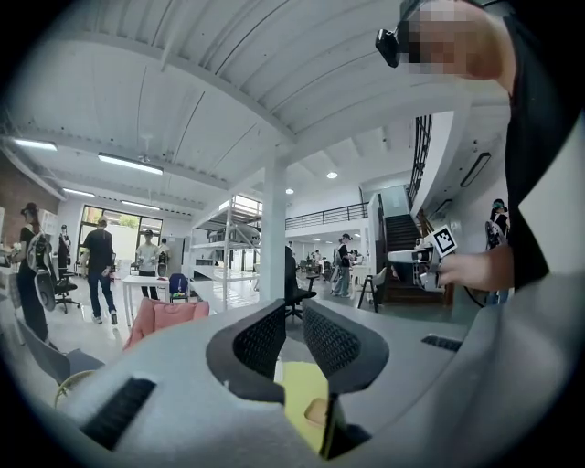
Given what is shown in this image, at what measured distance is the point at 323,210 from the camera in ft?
25.912

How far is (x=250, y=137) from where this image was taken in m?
1.725

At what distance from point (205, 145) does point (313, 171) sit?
6134 mm

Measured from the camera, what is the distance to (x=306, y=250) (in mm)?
7880

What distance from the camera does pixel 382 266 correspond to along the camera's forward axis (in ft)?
8.181

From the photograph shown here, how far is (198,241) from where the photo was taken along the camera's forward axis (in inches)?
194.78

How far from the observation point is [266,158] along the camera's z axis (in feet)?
6.579

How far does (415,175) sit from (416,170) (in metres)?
0.383

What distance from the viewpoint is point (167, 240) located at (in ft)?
13.401

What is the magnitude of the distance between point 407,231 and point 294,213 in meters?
6.237

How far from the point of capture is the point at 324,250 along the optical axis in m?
7.495

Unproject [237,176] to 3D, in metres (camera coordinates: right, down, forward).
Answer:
(-1.160, -1.144, 2.646)

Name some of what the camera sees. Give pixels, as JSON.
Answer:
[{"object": "table", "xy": [293, 388]}]

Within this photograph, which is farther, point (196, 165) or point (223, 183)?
point (223, 183)

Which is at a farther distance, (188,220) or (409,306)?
(188,220)

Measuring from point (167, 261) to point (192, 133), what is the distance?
4.735 meters

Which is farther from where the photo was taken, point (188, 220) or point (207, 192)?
point (188, 220)

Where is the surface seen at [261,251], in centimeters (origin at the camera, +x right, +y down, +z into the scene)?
(-39.9, 25.3, 172.6)
